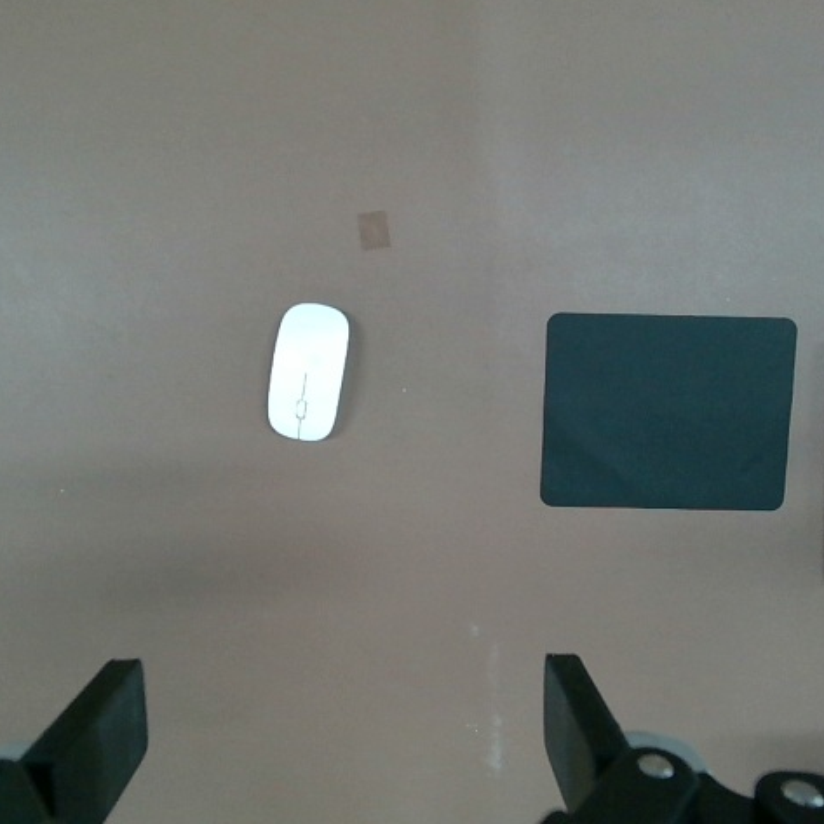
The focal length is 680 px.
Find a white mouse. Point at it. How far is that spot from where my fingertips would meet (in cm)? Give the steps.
Where the fingertips would meet: pixel (348, 668), depth ≈ 16.4 cm
White mouse: pixel (312, 337), depth ≈ 55.3 cm
Forward = object depth - fingertip depth = 55.3 - 16.4 = 38.9 cm
Right of the fingertips ≈ -5.3 cm
Down from the fingertips ≈ -12.5 cm
Total distance = √(forward² + right² + down²) = √(38.9² + (-5.3)² + (-12.5)²) = 41.2 cm
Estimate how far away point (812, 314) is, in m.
0.55
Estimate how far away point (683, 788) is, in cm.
9.9
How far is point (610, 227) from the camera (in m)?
0.55
